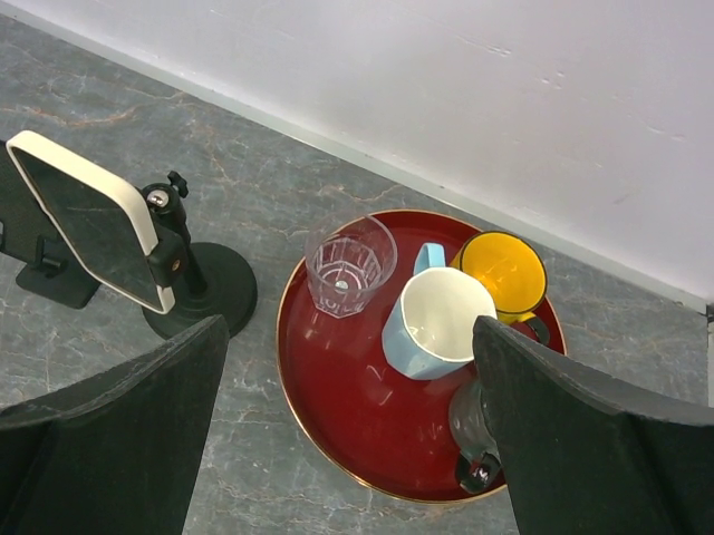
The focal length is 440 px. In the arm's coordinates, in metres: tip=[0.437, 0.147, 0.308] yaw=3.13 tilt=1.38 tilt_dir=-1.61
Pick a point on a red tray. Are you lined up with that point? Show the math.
Red tray: pixel (377, 422)
Where the gripper would land if it went straight down: (300, 443)
Offset right in the image: about 0.072 m
Offset up in the image: about 0.020 m
Image right, in the arm's axes = (cos(yaw), sin(yaw)) = (cos(3.13), sin(3.13)) = (-1.000, 0.012)
Image up, in the arm's axes = (-sin(yaw), cos(yaw)) = (-0.012, -1.000)
Move = offset right * image right + offset up * image up = 0.072 * (-1.000, 0.012) + 0.020 * (-0.012, -1.000) = (-0.072, -0.019) m
Goal = tip + move = (0.437, 0.147) + (-0.072, -0.019) = (0.365, 0.128) m
Distance to move = sqrt((-0.072)^2 + (-0.019)^2) = 0.074 m
Lined up (within 0.02 m)? 0.074 >= 0.02, so no
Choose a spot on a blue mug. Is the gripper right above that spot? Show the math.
Blue mug: pixel (427, 333)
Where the gripper would land if it went straight down: (300, 443)
Offset right in the image: about 0.121 m
Offset up in the image: about 0.104 m
Image right, in the arm's axes = (cos(yaw), sin(yaw)) = (cos(3.13), sin(3.13)) = (-1.000, 0.012)
Image up, in the arm's axes = (-sin(yaw), cos(yaw)) = (-0.012, -1.000)
Move = offset right * image right + offset up * image up = 0.121 * (-1.000, 0.012) + 0.104 * (-0.012, -1.000) = (-0.122, -0.103) m
Goal = tip + move = (0.437, 0.147) + (-0.122, -0.103) = (0.315, 0.044) m
Distance to move = sqrt((-0.122)^2 + (-0.103)^2) = 0.160 m
Lined up (within 0.02 m)? 0.160 >= 0.02, so no
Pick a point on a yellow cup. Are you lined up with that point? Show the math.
Yellow cup: pixel (494, 256)
Where the gripper would land if it went straight down: (300, 443)
Offset right in the image: about 0.183 m
Offset up in the image: about 0.173 m
Image right, in the arm's axes = (cos(yaw), sin(yaw)) = (cos(3.13), sin(3.13)) = (-1.000, 0.012)
Image up, in the arm's axes = (-sin(yaw), cos(yaw)) = (-0.012, -1.000)
Move = offset right * image right + offset up * image up = 0.183 * (-1.000, 0.012) + 0.173 * (-0.012, -1.000) = (-0.185, -0.171) m
Goal = tip + move = (0.437, 0.147) + (-0.185, -0.171) = (0.252, -0.024) m
Distance to move = sqrt((-0.185)^2 + (-0.171)^2) = 0.252 m
Lined up (within 0.02 m)? 0.252 >= 0.02, so no
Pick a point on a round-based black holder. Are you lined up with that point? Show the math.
Round-based black holder: pixel (216, 283)
Where the gripper would land if it went straight down: (300, 443)
Offset right in the image: about -0.094 m
Offset up in the image: about 0.145 m
Image right, in the arm's axes = (cos(yaw), sin(yaw)) = (cos(3.13), sin(3.13)) = (-1.000, 0.012)
Image up, in the arm's axes = (-sin(yaw), cos(yaw)) = (-0.012, -1.000)
Move = offset right * image right + offset up * image up = -0.094 * (-1.000, 0.012) + 0.145 * (-0.012, -1.000) = (0.092, -0.146) m
Goal = tip + move = (0.437, 0.147) + (0.092, -0.146) = (0.529, 0.001) m
Distance to move = sqrt(0.092^2 + (-0.146)^2) = 0.173 m
Lined up (within 0.02 m)? 0.173 >= 0.02, so no
